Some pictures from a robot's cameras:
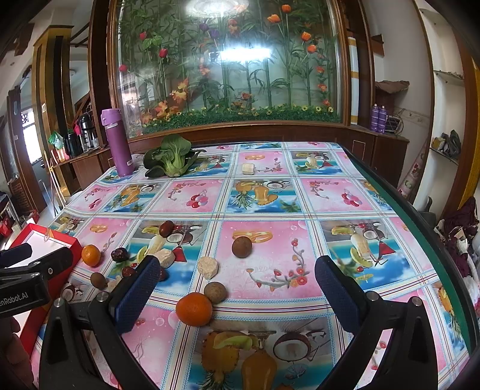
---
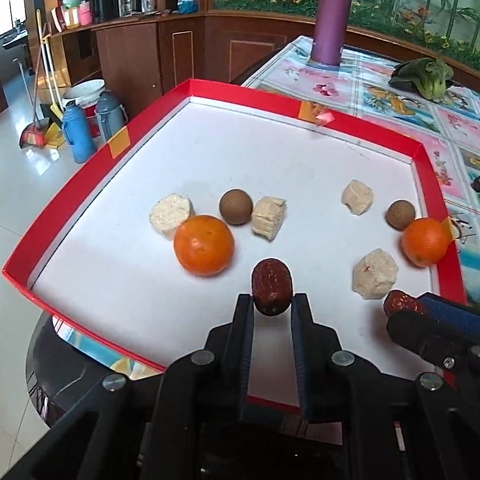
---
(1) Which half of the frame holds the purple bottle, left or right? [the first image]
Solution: left
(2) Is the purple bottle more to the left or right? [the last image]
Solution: right
